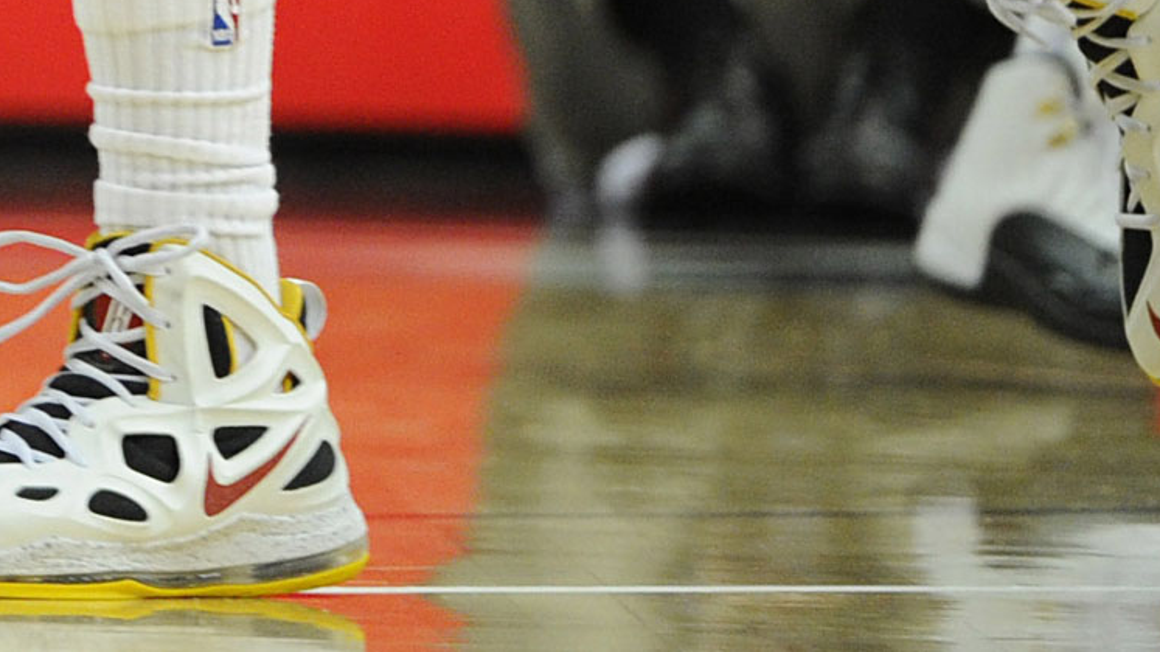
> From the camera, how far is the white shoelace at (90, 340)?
Roughly 5.9 ft.
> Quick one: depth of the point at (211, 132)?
Roughly 5.9 ft.
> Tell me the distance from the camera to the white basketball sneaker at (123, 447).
Roughly 5.8 ft.
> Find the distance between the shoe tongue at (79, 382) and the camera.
Roughly 5.9 ft.
